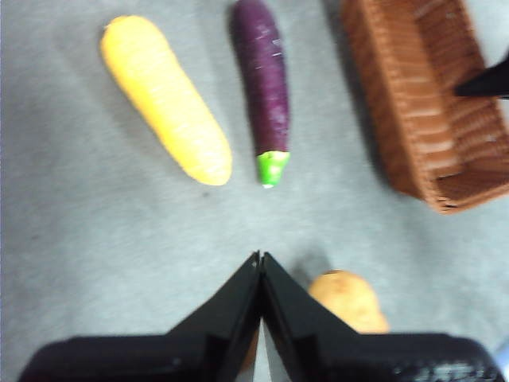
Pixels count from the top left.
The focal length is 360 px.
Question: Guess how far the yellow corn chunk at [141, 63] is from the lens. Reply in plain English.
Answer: Approximately 25 centimetres.

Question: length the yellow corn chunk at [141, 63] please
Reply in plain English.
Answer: I'd put the yellow corn chunk at [141, 63] at 14 centimetres.

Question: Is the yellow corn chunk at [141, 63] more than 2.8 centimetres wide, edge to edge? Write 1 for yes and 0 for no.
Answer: 1

